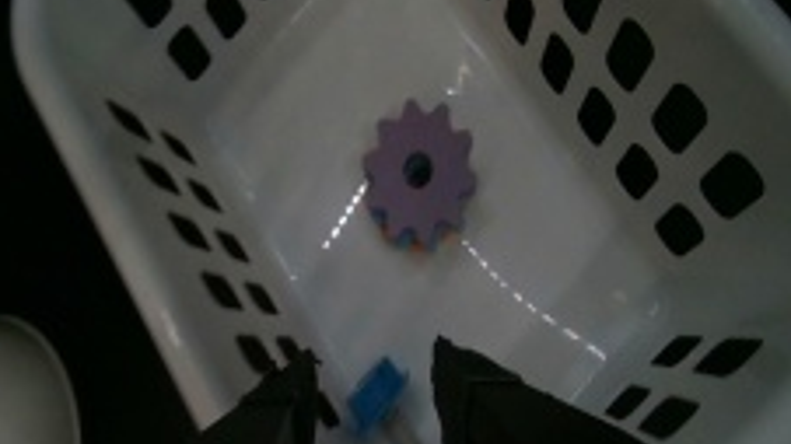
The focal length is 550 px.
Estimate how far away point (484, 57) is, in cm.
29.4
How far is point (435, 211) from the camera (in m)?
0.27
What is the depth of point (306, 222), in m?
0.30
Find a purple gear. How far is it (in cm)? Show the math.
Location: (418, 176)
Edge pixels: (369, 174), (474, 174)
Size in pixels = 474 - 369 = 105 px
Actual size: about 5.3 cm
Distance = focal length * actual size / size in pixels = 550 * 5.3 / 105 = 27.8 cm
